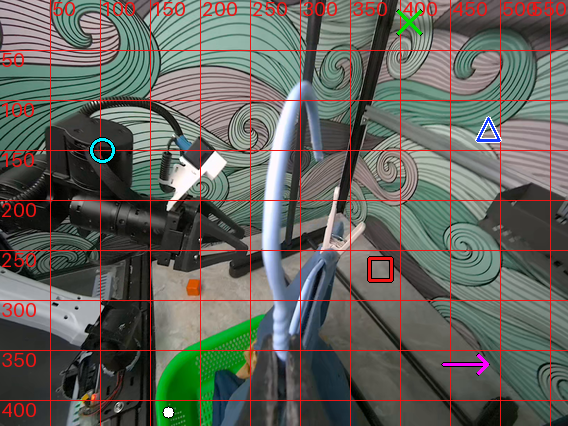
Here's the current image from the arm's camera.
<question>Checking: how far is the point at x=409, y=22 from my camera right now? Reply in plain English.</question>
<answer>It's about 24.9 inches away.</answer>
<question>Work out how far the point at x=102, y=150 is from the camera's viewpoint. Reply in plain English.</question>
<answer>Close to 9.3 inches.</answer>
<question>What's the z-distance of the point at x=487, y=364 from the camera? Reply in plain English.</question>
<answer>The camera is 23.0 inches from the point at x=487, y=364.</answer>
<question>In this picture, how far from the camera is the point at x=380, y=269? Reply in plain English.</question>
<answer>Roughly 31.1 inches.</answer>
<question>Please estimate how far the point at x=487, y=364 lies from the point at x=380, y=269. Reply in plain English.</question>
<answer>Looks like 12.4 inches.</answer>
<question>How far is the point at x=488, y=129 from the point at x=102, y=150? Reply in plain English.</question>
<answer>Roughly 27.5 inches in a straight line.</answer>
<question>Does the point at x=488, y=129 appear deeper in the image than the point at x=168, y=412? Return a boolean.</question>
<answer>true</answer>
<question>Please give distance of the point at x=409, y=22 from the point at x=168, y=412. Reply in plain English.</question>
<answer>Roughly 37.8 inches.</answer>
